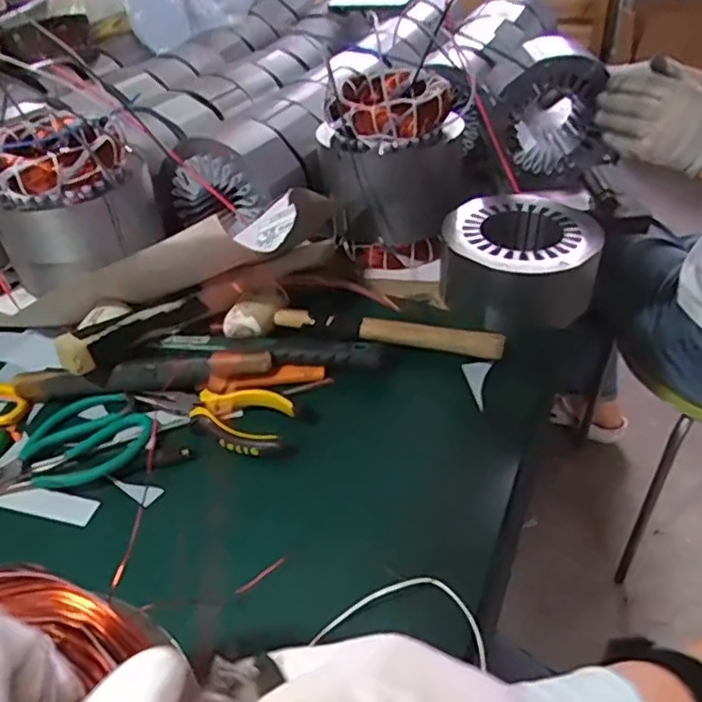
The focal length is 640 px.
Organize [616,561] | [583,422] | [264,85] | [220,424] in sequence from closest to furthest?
[220,424] < [264,85] < [616,561] < [583,422]

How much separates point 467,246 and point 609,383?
95.6cm

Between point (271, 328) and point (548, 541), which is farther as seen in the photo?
point (548, 541)

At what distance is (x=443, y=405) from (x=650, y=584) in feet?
3.140

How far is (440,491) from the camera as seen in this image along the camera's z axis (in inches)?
20.67

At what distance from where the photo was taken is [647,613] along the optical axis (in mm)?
1210

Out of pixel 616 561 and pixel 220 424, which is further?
pixel 616 561

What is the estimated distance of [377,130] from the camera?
650 mm

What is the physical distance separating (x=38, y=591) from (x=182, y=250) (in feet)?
1.115

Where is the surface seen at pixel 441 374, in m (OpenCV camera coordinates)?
(0.082, 0.021, 0.577)

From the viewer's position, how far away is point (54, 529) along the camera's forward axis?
48.0 centimetres

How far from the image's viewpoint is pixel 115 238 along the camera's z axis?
2.081 ft

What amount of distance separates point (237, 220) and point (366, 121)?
0.577 ft

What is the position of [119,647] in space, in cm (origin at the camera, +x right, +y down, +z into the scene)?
(-7.7, 10.0, 21.4)

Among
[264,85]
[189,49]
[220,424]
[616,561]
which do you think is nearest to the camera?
[220,424]

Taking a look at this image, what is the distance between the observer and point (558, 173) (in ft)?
2.674

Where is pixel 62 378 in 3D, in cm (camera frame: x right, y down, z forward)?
(-25.8, 2.5, 57.1)

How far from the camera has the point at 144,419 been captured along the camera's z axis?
54.1 cm

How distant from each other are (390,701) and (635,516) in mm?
1335

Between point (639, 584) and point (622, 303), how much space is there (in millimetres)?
573

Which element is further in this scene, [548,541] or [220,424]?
[548,541]

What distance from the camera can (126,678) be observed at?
7.00 inches

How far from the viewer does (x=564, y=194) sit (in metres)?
0.845
